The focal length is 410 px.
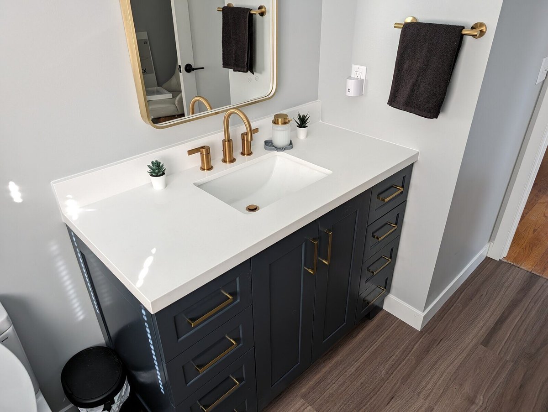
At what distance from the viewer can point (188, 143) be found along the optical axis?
1.57 meters

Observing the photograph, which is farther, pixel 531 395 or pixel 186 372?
pixel 531 395

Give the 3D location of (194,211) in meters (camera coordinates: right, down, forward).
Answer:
(-0.26, 0.02, 1.33)

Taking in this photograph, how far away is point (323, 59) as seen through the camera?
1.91 metres

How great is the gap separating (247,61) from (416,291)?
53.1 inches

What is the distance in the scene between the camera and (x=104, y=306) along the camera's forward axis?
1.44 metres

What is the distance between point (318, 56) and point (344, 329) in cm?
129

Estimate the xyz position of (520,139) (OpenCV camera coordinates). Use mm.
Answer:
(1287, -348, 2133)

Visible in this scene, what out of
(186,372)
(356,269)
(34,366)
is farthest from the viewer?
(356,269)

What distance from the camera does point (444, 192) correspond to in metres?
1.71

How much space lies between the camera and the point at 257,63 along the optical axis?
1.71 meters

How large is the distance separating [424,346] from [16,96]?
6.49 ft

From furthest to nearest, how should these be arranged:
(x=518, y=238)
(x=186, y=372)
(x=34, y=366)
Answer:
1. (x=518, y=238)
2. (x=34, y=366)
3. (x=186, y=372)

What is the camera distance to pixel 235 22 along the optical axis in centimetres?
158

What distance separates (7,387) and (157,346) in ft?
1.45

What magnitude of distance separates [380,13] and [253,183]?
0.84 m

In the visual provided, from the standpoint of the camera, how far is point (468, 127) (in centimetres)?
152

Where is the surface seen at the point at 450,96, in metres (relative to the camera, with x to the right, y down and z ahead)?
(0.66, -0.41, 1.52)

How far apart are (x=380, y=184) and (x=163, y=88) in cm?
89

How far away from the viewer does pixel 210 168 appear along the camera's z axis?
159cm

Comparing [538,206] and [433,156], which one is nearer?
[433,156]

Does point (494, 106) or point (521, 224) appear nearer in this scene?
point (494, 106)

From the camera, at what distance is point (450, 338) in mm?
2062
